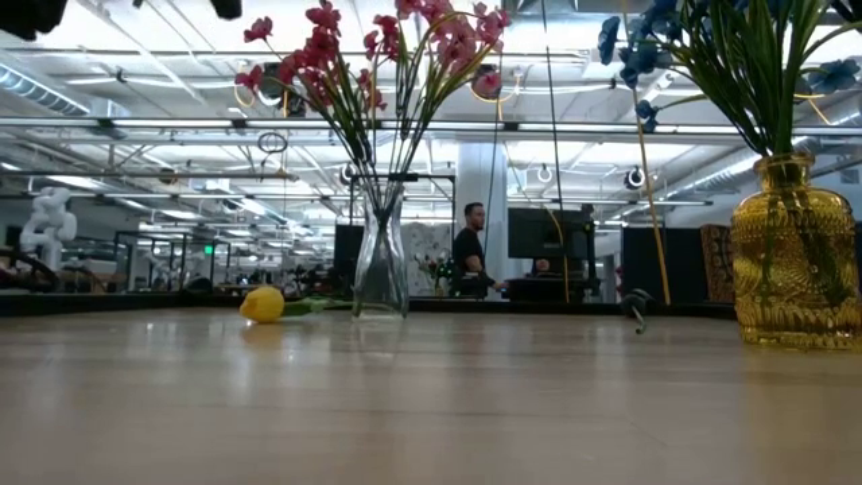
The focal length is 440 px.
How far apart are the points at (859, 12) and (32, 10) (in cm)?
66.9
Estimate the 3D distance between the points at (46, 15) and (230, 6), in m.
0.14
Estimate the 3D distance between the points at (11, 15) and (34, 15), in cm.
1.4
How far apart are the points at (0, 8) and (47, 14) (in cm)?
2.9
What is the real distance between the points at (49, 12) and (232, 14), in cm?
14.8
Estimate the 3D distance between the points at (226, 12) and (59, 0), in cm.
13.9
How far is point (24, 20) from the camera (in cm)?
35.3
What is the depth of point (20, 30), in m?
0.36
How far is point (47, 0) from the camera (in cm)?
35.9
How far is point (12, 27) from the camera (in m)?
0.35
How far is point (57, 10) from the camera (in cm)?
37.3
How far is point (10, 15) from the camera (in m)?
0.35
